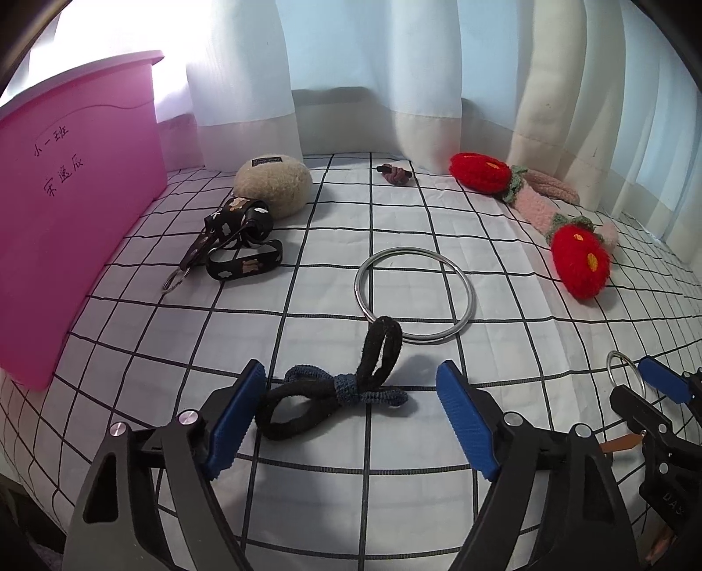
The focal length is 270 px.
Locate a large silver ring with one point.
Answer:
(415, 301)

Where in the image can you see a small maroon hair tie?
[395,174]

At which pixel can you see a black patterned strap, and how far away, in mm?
(237, 237), 163 mm

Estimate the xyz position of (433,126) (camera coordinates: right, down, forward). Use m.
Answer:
(0.085, -0.174, 0.231)

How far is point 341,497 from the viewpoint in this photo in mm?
85

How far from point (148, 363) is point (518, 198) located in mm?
327

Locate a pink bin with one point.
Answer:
(66,246)

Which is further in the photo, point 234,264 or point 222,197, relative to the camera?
point 222,197

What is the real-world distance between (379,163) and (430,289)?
0.646ft

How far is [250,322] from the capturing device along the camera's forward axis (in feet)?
0.47

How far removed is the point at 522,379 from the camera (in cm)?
11.7

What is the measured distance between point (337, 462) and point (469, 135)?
36.8 centimetres

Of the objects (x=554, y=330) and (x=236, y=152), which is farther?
(x=236, y=152)

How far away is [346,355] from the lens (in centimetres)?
13.0

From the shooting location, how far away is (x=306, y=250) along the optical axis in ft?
0.59

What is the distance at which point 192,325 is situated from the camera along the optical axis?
14.0cm

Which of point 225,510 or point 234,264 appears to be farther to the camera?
point 234,264

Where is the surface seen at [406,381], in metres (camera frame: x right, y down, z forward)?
(0.026, 0.041, 0.121)

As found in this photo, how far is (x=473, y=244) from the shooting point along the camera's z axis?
0.19 metres

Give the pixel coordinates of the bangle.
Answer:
(625, 374)

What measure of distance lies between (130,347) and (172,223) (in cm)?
13.7

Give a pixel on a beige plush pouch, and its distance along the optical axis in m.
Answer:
[272,185], 0.180 m

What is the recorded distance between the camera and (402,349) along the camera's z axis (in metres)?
0.13
